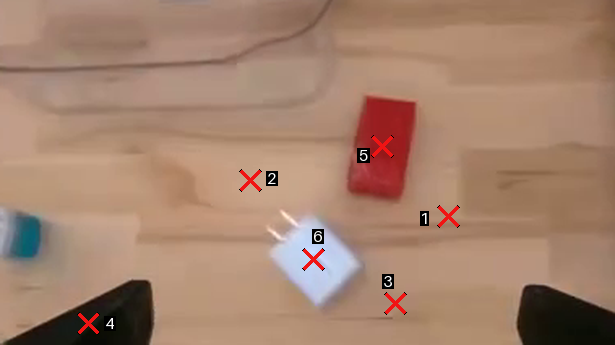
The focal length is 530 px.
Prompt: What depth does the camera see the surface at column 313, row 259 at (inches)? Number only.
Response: 12.7

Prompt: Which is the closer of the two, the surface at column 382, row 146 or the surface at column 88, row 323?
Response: surface at column 88, row 323

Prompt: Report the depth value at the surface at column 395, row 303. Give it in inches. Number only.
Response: 13.1

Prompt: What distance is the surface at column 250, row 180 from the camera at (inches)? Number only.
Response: 14.5

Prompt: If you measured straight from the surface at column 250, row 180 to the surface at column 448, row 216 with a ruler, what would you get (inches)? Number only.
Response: 5.3

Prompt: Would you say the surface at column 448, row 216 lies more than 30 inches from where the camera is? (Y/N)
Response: N

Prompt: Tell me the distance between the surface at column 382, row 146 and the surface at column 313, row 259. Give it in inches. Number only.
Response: 3.4

